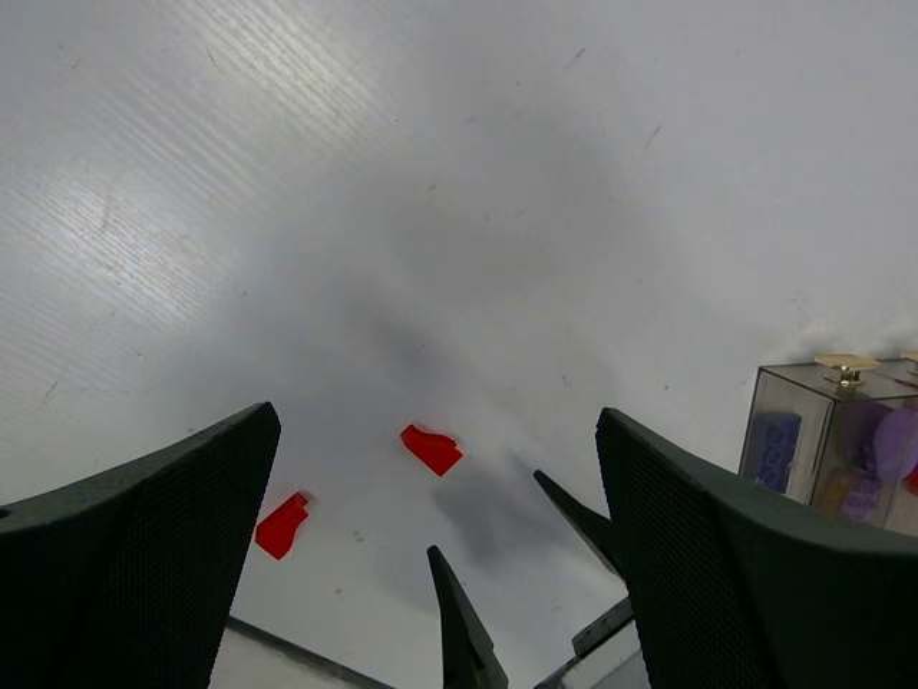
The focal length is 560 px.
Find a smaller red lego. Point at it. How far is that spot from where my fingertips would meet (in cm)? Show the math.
Where the fingertips would meet: at (434, 415), depth ≈ 14.9 cm
Smaller red lego: at (276, 531), depth ≈ 31.2 cm
Forward = object depth − fingertip depth = 31.2 − 14.9 = 16.3 cm
Right of the fingertips ≈ -9.5 cm
Down from the fingertips ≈ 8.5 cm
Straight-line distance = √(forward² + right² + down²) = √(16.3² + (-9.5)² + 8.5²) = 20.7 cm
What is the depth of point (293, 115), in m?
0.266
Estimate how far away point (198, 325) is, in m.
0.282
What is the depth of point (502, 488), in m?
0.359
